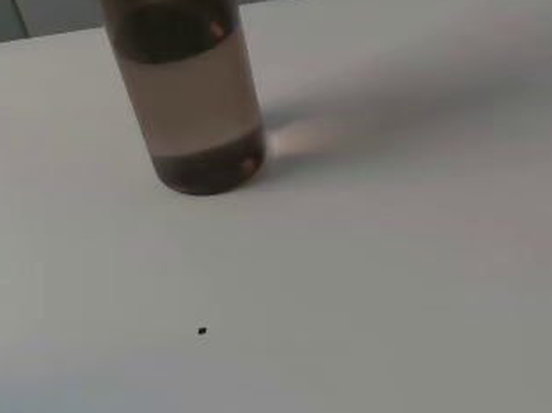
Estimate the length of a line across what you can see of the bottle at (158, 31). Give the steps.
Actual size ≈ 6.3 cm
Edge pixels: (111, 42), (238, 15)
Size in the image = √((238 - 111)² + (42 - 15)²) = 130 px
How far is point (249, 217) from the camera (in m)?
0.56
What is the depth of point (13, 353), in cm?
52.2
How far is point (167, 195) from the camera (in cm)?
57.9
